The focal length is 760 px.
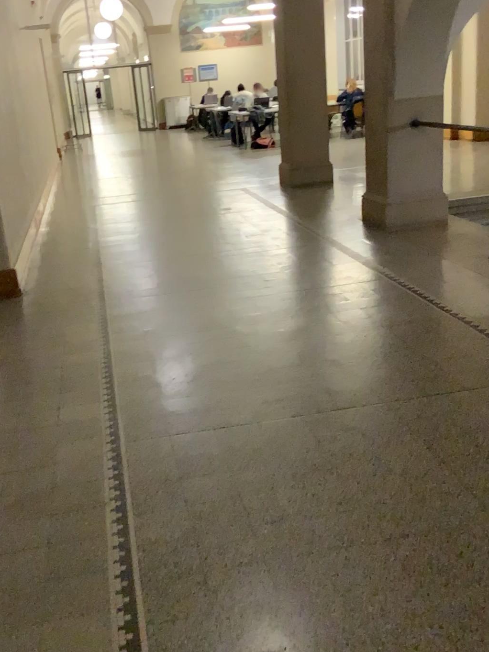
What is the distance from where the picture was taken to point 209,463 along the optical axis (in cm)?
308

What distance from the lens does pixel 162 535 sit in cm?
261

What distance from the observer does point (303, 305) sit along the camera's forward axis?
16.4 ft

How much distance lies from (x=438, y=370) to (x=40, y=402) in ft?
6.56

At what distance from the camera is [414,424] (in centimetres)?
329

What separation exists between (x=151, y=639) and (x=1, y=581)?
1.98ft

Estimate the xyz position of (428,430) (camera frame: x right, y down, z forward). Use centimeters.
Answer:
(77, 44, 322)

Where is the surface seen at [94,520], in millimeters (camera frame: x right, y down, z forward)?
(-544, 707, 2741)

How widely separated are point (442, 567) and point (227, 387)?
166 centimetres

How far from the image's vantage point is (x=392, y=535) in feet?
8.29

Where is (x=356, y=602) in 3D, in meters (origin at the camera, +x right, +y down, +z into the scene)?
(0.32, 0.80, 2.22)

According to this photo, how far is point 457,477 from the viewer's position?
2.84 meters

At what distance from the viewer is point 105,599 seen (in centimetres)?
231

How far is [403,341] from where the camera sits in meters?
4.25

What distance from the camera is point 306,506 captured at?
2727 mm
